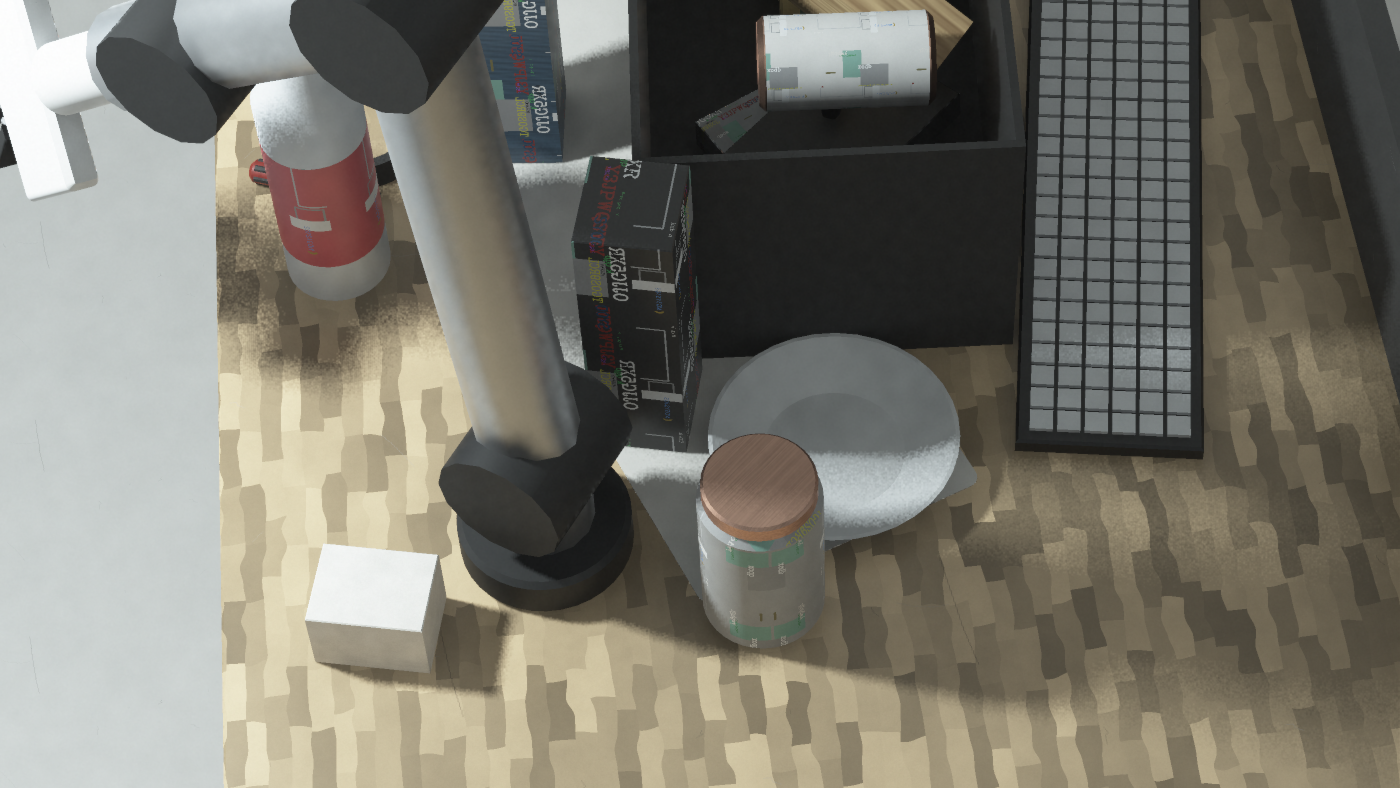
camera to the jar near column 761, row 540 distance pls
Answer in metres. 2.12 m from the camera.
So which is further, the box near column 640, row 294 or the point at column 198, row 202? The point at column 198, row 202.
Give me the depth of the point at column 787, row 584. Answer in metres. 2.16 m from the camera.
What's the camera depth reading for the point at column 753, row 8, in metres? Looks like 2.56 m.
Has the point at column 937, row 313 got more than 1.1 m of space between it and the camera? Yes
Please tell me the depth of the keyboard near column 1112, row 231 as seen from the camera. Answer in metres. Somewhere near 2.41 m.
